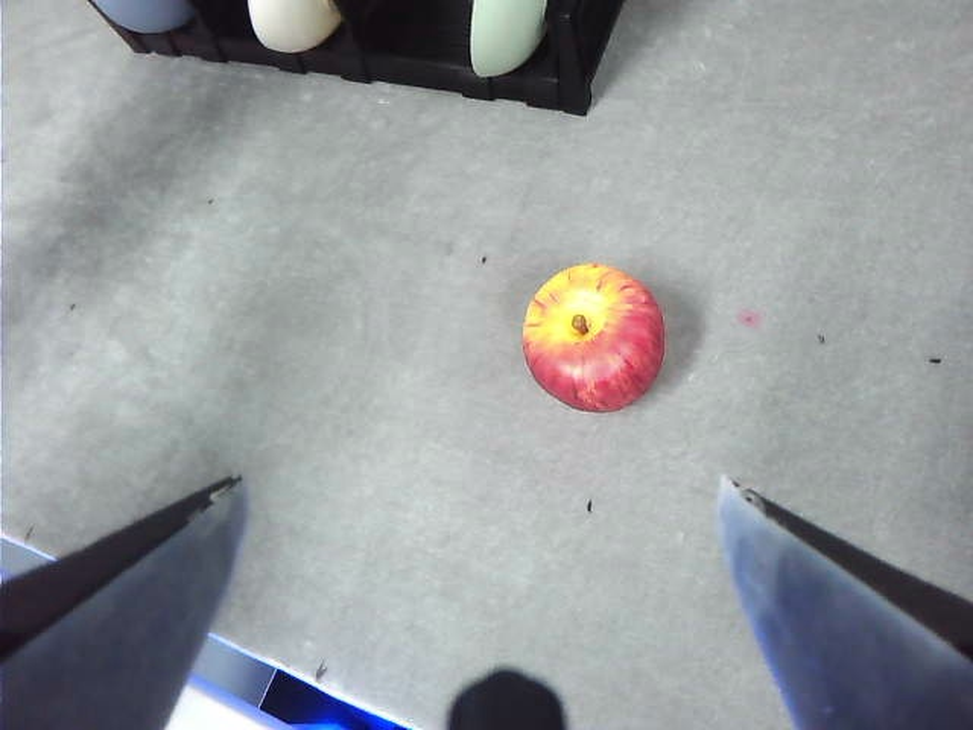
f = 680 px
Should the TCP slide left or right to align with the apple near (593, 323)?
right
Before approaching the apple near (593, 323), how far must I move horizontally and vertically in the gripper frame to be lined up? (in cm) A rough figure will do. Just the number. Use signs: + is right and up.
(5, -3)
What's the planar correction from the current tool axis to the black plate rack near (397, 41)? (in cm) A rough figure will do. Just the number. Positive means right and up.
(-7, 11)
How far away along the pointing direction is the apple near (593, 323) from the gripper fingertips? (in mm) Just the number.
201
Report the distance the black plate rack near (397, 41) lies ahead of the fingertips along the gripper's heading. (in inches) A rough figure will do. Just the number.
17
